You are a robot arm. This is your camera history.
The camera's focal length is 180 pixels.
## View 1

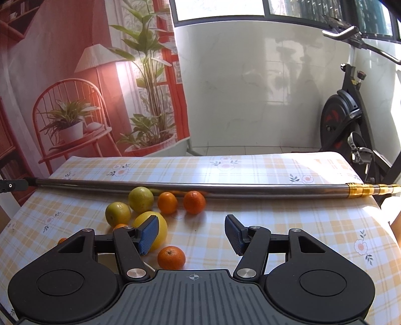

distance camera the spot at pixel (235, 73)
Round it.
roughly 114 centimeters

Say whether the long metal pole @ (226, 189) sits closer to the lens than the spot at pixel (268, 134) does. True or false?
true

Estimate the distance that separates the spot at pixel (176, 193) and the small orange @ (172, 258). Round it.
roughly 14 centimeters

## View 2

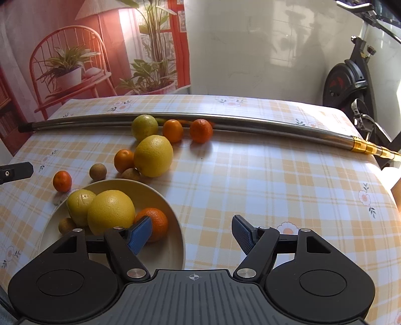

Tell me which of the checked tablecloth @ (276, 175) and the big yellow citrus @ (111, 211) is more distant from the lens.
the checked tablecloth

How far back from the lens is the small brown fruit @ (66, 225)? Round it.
roughly 20 centimeters

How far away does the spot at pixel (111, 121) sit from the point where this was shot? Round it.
roughly 36 centimeters

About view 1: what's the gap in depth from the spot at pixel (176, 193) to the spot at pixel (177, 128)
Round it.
roughly 85 centimeters

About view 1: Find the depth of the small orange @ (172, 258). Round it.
roughly 23 centimeters

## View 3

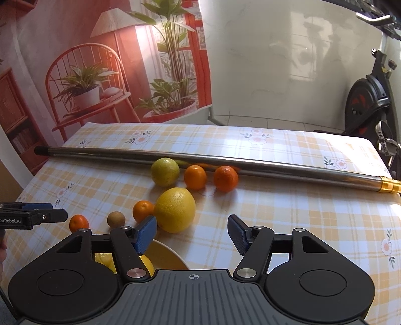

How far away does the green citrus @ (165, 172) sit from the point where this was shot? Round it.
roughly 30 centimeters

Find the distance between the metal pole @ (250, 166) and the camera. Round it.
roughly 29 centimeters

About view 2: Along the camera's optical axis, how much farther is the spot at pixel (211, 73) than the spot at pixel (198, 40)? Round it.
roughly 18 centimeters

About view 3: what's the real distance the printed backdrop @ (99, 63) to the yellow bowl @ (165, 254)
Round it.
roughly 92 centimeters

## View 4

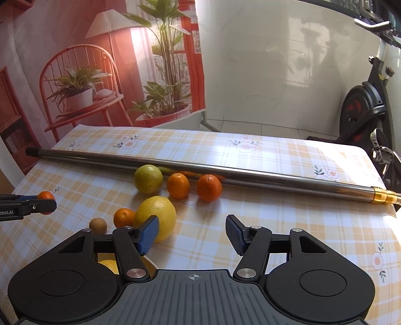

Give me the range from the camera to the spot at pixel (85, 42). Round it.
roughly 60 centimeters

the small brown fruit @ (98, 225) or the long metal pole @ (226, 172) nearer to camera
the small brown fruit

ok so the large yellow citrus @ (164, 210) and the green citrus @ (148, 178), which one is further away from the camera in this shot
the green citrus

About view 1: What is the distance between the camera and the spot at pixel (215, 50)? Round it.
roughly 107 centimeters

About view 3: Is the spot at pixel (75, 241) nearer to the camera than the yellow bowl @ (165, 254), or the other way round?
the spot at pixel (75, 241)

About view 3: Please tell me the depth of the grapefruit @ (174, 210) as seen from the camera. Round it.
roughly 23 centimeters

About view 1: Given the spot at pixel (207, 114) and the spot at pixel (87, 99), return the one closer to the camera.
the spot at pixel (87, 99)

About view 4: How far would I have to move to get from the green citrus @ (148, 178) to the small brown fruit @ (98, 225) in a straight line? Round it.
roughly 11 centimeters

